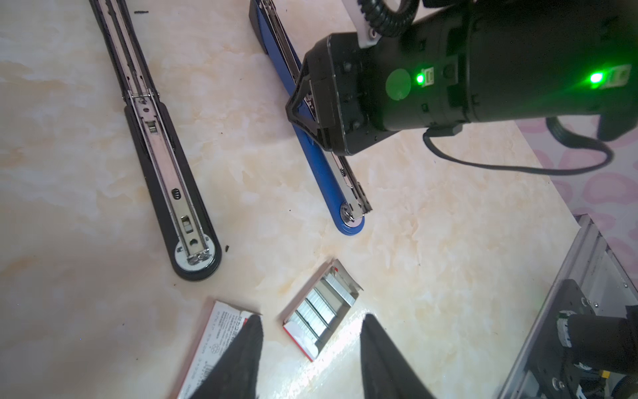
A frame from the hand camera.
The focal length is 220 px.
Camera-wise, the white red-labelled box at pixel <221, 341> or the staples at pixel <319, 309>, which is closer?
the white red-labelled box
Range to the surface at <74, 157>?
17.3 cm
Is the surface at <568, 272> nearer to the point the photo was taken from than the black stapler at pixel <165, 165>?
no
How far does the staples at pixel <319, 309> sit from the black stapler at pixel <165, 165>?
17.5 cm
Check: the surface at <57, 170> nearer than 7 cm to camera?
no
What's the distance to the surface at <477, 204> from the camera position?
35.2 cm
